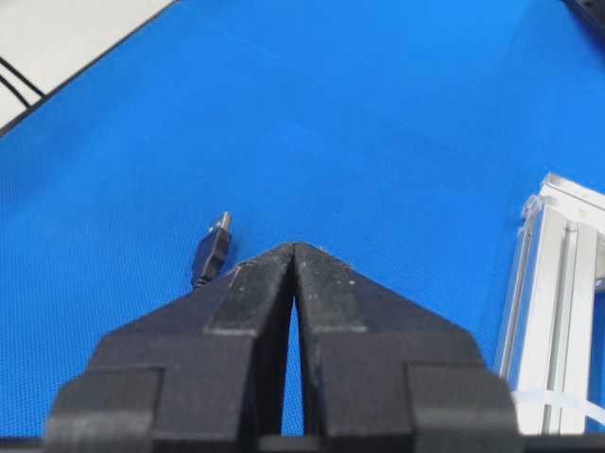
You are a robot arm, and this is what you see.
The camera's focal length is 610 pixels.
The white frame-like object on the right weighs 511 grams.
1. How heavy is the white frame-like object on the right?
511 grams
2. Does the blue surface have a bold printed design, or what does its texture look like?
Plain, with a fine fabric-like texture
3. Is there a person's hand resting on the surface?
No, there's no hand in view.
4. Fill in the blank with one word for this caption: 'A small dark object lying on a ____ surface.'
Blue
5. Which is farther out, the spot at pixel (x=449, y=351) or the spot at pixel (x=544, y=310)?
I think the spot at pixel (x=544, y=310).
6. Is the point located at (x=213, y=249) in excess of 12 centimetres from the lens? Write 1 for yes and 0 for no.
1
